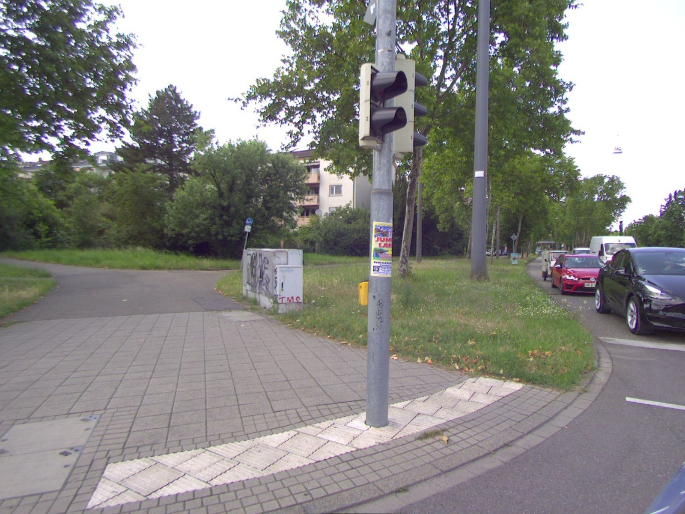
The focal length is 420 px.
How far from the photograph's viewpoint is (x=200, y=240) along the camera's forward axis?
1324 inches

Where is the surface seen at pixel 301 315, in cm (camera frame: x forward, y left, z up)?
(872, 84, -114)

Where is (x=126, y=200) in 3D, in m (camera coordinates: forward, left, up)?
(34.42, 17.13, 4.31)

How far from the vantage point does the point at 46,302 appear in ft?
37.4

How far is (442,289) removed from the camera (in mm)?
13693

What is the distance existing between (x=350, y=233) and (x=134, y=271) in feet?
80.6

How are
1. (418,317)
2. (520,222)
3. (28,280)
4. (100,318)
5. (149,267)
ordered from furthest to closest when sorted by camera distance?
(520,222) → (149,267) → (28,280) → (100,318) → (418,317)

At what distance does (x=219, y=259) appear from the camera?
28.5m

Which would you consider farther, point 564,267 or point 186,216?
point 186,216

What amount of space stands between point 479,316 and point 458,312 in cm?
40

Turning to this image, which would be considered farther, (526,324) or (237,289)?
(237,289)

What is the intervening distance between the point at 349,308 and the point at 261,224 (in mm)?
22007

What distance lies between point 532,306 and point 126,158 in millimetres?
40631

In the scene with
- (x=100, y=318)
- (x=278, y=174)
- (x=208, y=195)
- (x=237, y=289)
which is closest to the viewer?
(x=100, y=318)

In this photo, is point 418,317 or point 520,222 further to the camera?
point 520,222

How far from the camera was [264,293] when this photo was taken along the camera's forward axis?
34.7 feet

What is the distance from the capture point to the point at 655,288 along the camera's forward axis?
7.41m

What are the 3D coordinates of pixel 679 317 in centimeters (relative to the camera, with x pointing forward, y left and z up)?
(695, -565, -98)

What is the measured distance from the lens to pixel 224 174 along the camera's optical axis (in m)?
27.8

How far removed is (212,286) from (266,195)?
49.5ft

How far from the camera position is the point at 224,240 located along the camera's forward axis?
3087 centimetres

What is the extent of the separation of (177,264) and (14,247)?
20237mm

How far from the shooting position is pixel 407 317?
847 centimetres
